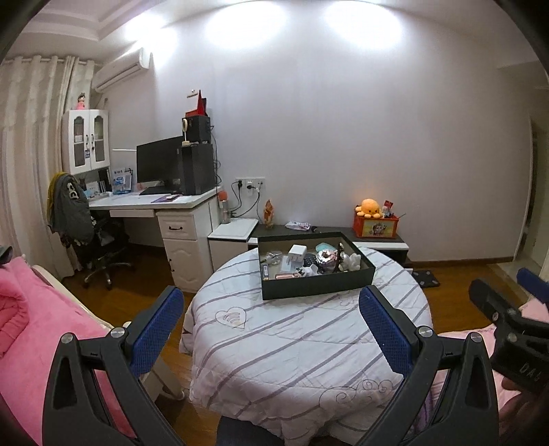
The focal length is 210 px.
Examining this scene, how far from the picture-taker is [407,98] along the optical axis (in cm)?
123.1

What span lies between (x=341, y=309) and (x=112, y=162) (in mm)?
2634

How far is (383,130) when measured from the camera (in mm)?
1375

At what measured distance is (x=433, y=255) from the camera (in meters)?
1.63

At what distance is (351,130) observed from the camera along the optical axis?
143.1cm

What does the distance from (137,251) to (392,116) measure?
9.547 feet

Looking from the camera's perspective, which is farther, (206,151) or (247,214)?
(247,214)

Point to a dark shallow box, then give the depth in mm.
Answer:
(316,286), 459 mm

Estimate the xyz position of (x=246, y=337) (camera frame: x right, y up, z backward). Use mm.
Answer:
(-43, -206, -352)

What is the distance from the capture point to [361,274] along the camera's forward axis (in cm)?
46.3

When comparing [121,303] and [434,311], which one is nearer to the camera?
[434,311]

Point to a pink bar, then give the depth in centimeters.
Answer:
(284,276), 47.9 centimeters

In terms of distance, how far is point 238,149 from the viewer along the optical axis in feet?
5.33

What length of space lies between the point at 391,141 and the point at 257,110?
1103mm

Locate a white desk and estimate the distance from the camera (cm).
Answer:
(161, 206), 129.5 cm

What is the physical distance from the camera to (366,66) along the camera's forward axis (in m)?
1.21

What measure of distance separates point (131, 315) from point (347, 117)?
7.251 feet

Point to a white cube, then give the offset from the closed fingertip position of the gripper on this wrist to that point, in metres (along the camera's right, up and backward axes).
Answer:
[297,253], offset (0.074, -0.037, -0.416)

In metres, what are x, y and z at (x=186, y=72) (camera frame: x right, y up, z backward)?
(-0.758, 1.393, -1.439)

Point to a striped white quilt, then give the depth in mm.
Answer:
(291, 343), 337 mm

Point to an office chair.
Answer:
(92, 240)

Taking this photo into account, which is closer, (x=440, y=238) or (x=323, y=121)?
(x=323, y=121)

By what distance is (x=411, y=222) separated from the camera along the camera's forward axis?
1577 millimetres
